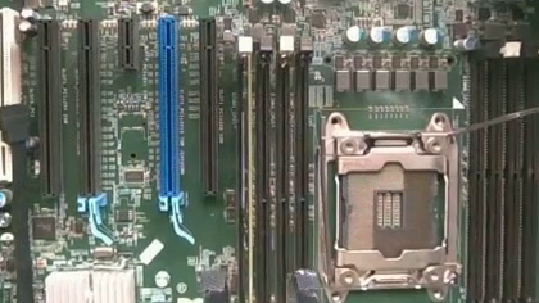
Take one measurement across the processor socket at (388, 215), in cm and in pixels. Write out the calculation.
True size ≈ 8.3 cm
Opposite edges: (388, 132), (388, 288)
Size in pixels = 288 - 132 = 156 px
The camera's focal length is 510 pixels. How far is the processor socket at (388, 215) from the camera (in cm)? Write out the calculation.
Distance from the camera = focal length · true size / size in pixels = 510 · 8.3 / 156 = 27.1 cm
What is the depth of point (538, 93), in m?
0.273
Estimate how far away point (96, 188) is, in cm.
25.6
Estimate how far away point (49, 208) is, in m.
0.264
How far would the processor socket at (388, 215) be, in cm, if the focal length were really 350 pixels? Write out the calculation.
Distance from the camera = focal length · true size / size in pixels = 350 · 8.3 / 156 = 18.6 cm
